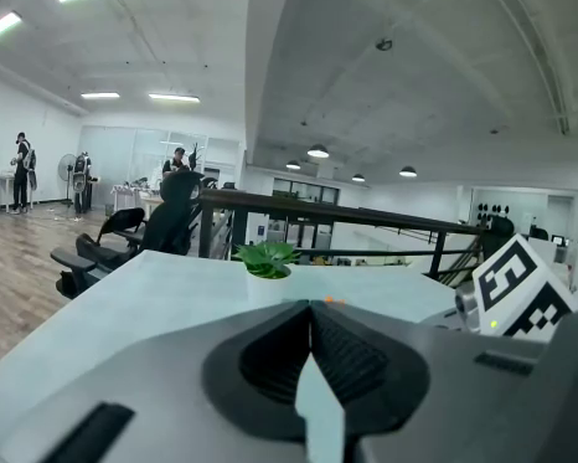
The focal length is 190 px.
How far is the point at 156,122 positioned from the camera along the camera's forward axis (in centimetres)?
382.6

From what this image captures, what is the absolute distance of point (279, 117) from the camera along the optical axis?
4604 mm

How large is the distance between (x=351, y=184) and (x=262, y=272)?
7.178 metres

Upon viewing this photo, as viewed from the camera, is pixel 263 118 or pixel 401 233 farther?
pixel 401 233

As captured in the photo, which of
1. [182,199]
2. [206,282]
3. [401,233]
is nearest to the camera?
[206,282]

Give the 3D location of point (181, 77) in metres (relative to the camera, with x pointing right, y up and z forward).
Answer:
(-2.607, 3.432, 3.215)

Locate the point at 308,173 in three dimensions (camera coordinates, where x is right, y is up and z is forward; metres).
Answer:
(0.686, 2.144, 6.591)

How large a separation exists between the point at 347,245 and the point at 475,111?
6.551 meters

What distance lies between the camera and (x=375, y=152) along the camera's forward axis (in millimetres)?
5456

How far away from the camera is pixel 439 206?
4517mm

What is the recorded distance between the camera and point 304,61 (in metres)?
2.416

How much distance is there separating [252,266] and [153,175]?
515.2 centimetres

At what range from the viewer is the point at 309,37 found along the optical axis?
188.5 cm

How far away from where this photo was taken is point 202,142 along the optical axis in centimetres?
440.6

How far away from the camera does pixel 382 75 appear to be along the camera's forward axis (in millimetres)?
2305

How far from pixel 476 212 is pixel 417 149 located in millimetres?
2785

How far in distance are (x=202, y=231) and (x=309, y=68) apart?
11.368ft

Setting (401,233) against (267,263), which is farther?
(401,233)

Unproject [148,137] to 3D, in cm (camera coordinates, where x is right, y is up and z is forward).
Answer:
(-360.9, 223.7, 381.7)

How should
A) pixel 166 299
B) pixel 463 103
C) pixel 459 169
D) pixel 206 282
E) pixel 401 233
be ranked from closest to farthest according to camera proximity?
pixel 166 299, pixel 206 282, pixel 463 103, pixel 459 169, pixel 401 233

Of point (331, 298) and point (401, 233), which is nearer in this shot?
point (331, 298)

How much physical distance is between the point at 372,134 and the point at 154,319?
19.524ft

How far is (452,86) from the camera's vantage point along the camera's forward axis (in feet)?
6.378
